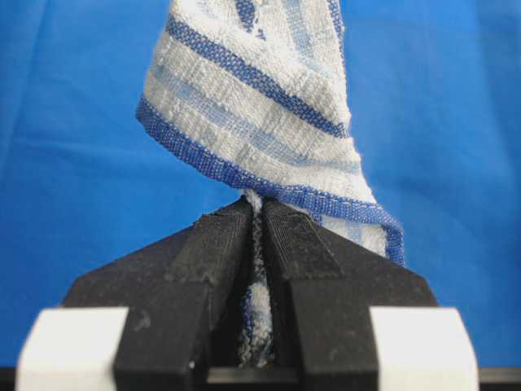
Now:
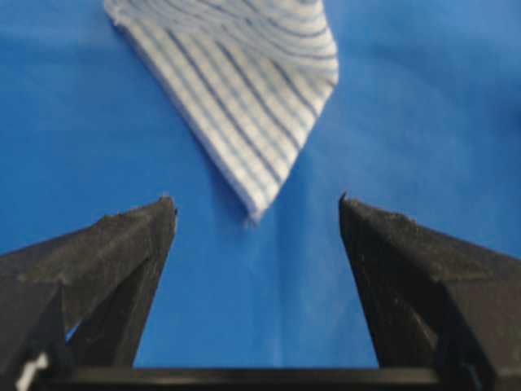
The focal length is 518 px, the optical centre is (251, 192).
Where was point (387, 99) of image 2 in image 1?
[405, 206]
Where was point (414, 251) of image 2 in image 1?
on the gripper
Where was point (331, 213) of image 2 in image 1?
hidden
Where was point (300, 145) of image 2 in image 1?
hidden
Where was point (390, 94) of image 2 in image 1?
[408, 201]
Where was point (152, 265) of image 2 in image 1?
on the gripper
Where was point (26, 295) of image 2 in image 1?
on the gripper
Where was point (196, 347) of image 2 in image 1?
out of view
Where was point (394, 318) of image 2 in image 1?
on the gripper
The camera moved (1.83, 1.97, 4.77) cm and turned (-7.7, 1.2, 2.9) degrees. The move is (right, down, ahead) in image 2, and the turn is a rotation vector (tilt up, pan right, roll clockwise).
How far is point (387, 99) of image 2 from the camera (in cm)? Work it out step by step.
Same point in image 1: (405, 206)
Lens distortion: small
Corrected for the turn = (405, 206) rotated by (7.7, -1.2, -2.9) degrees = (393, 129)
Parallax in y = 129 - 99 = 30 px
Pixels from centre = 129 - 192 = -63 px
Depth = (focal length × move down - pixels from centre × move ahead) / parallax = (518 × 1.97 - (-63) × 4.77) / 30 = (1020.46 - (-300.51)) / 30 = 1320.97 / 30 = 44.0 cm
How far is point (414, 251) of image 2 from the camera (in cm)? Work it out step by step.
Same point in image 1: it moves with the camera, so can't triangulate
Depth ≈ 10.8 cm
